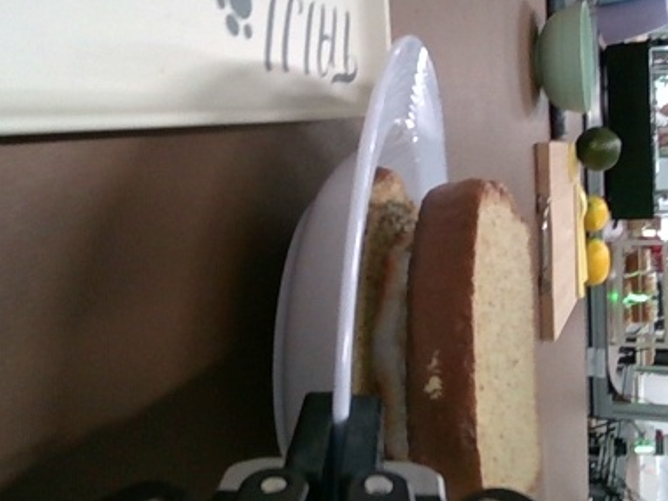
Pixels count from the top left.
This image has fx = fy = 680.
Tell me how far into the scene the top slice located at (x=476, y=333) sits, measured from the camera. A rough figure will do.
=> Approx. 7 inches
in the picture how much farther away point (x=242, y=139) is than point (x=302, y=307)
A rough figure will do.
=> Approx. 2 inches
What is the direct line distance between the top slice located at (x=476, y=333) and point (x=114, y=328)? A rough figure will do.
=> Approx. 4 inches
Please tell me the depth of point (x=114, y=328) as seen from the camera. A rough figure will do.
=> Approx. 7 inches
Tell me whether point (x=337, y=354) is closer to the camera than point (x=283, y=393). Yes or no?
=> Yes
